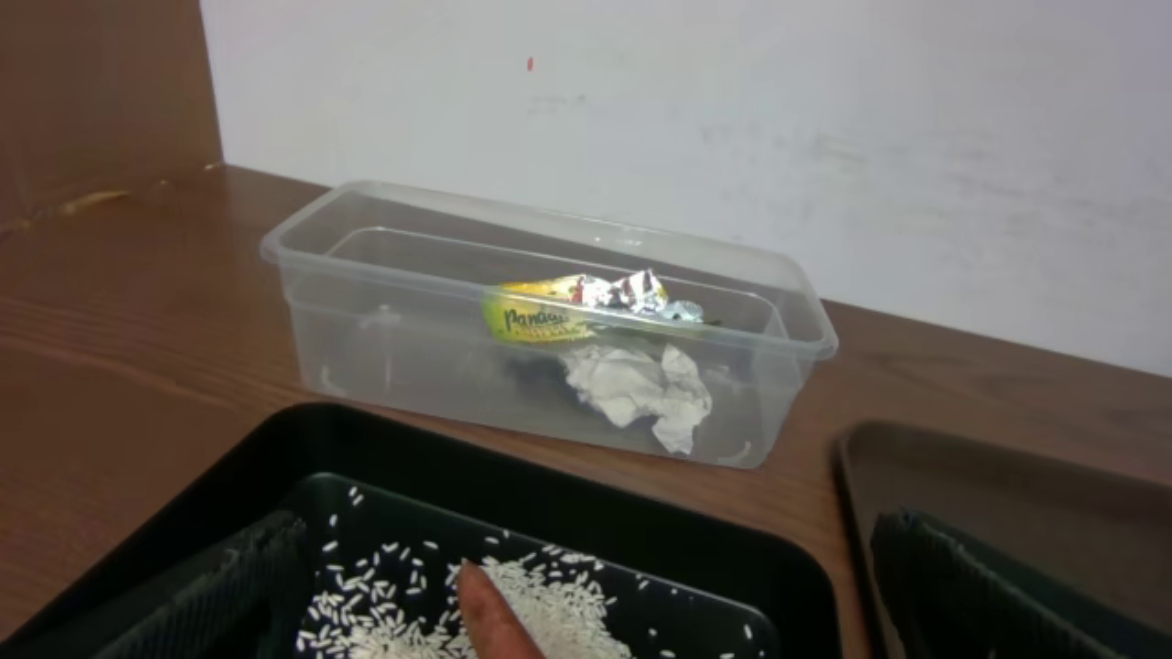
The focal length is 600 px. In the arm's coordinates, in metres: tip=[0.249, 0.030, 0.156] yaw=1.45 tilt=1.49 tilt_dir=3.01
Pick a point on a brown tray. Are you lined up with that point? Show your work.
Brown tray: pixel (1081, 520)
Spot straight below the gripper: below the image
Offset right in the image ~ 0.341 m
Offset up in the image ~ 0.195 m
Image right, in the arm's axes = (cos(yaw), sin(yaw)) = (cos(1.45), sin(1.45)) = (0.121, 0.993)
Image up, in the arm's axes = (-sin(yaw), cos(yaw)) = (-0.993, 0.121)
Move = offset right * image right + offset up * image up = 0.341 * (0.121, 0.993) + 0.195 * (-0.993, 0.121) = (-0.152, 0.362) m
Goal = tip + move = (0.249, 0.030) + (-0.152, 0.362) = (0.097, 0.392) m
Distance to move = sqrt((-0.152)**2 + 0.362**2) = 0.393 m
Lined up (within 0.02 m)? 0.393 >= 0.02, so no
